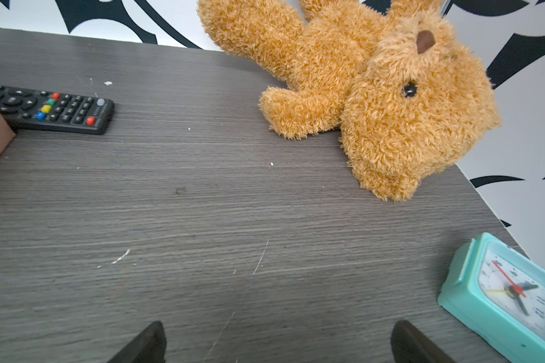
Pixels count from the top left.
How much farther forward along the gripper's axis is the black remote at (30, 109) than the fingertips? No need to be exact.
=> 16 centimeters
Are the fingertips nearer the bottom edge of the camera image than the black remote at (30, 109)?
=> yes
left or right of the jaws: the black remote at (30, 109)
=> left
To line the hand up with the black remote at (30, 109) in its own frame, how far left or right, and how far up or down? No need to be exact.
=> 22 centimeters to the left / 6 centimeters up
